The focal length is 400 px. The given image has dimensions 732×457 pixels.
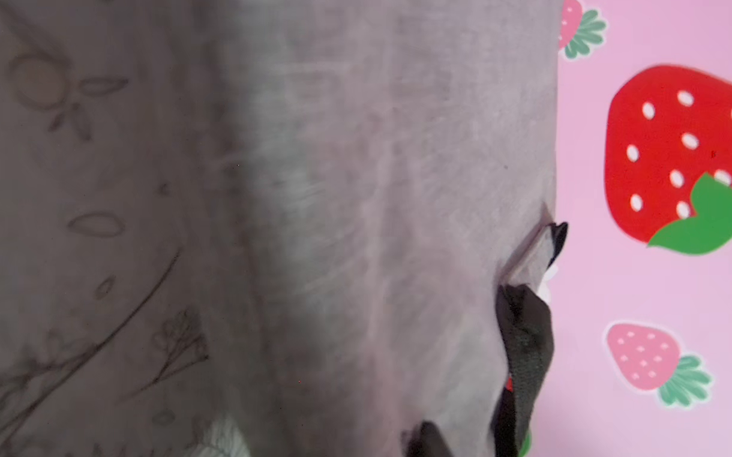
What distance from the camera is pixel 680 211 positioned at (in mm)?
412

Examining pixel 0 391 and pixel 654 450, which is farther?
pixel 654 450

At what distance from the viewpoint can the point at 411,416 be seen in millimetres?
88

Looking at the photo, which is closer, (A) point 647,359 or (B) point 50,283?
(B) point 50,283

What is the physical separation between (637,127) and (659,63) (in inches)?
2.63

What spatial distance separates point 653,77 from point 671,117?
0.046m

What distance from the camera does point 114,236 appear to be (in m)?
0.060

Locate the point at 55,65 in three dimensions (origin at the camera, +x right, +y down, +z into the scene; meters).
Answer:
(-0.039, -0.019, 0.050)

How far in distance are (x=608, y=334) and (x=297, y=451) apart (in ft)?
1.572

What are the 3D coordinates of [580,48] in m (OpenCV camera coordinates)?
(0.253, -0.199, 0.460)

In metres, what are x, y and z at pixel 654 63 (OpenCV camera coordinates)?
(0.313, -0.168, 0.424)

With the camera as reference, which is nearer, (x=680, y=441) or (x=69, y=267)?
(x=69, y=267)

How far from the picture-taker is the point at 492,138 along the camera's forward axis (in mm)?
132

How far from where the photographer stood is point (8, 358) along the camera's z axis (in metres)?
0.054

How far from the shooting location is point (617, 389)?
1.448 feet

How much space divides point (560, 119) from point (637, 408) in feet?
1.004

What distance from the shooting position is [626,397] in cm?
43.7

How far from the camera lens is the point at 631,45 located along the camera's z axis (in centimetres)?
43.5

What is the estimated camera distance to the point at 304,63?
0.172 feet

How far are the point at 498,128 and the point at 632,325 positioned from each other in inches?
15.95

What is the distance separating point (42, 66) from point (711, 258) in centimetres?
52.4
